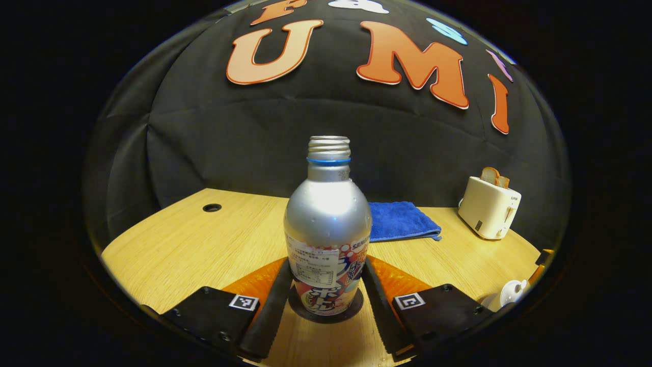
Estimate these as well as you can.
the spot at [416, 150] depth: 44.8 cm
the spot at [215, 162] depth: 50.4 cm
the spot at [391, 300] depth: 6.8 cm
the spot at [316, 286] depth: 10.2 cm
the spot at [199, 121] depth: 43.2 cm
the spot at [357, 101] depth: 41.4 cm
